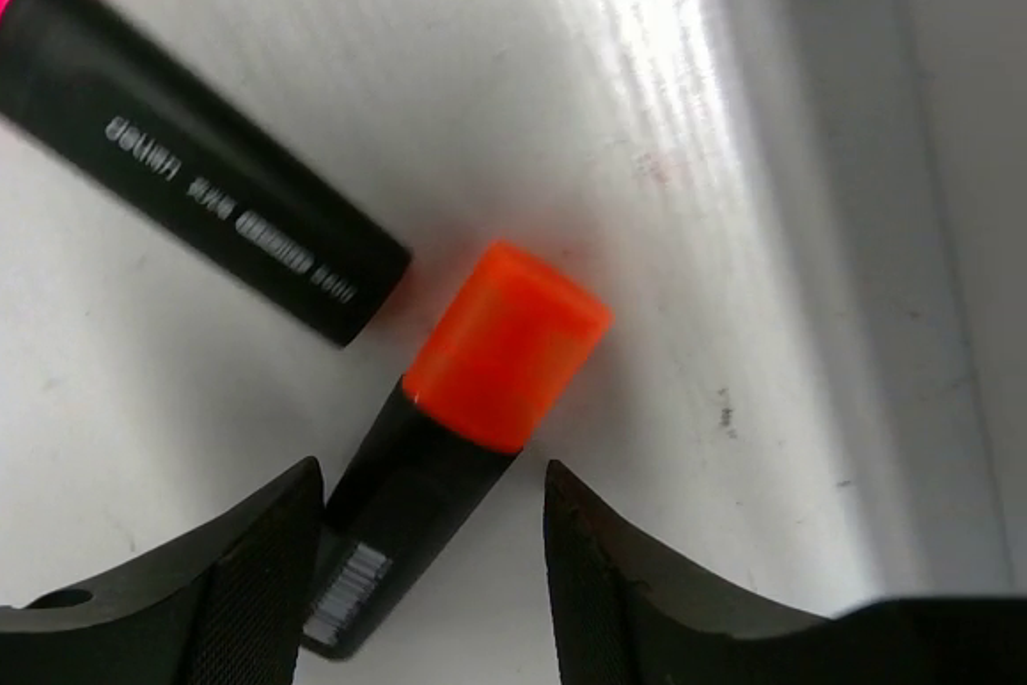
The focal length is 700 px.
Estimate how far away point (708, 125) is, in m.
0.12
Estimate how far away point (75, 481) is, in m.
0.16
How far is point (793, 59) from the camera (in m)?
0.11
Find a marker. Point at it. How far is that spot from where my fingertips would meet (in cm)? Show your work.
Where the fingertips would meet: pixel (430, 476), depth ≈ 14.9 cm
Marker: pixel (47, 55), depth ≈ 10.8 cm
Forward = object depth - fingertip depth = 10.8 - 14.9 = -4.1 cm
Right of the fingertips ≈ -5.8 cm
Down from the fingertips ≈ -7.0 cm
Total distance = √(forward² + right² + down²) = √((-4.1)² + (-5.8)² + (-7.0)²) = 10.0 cm
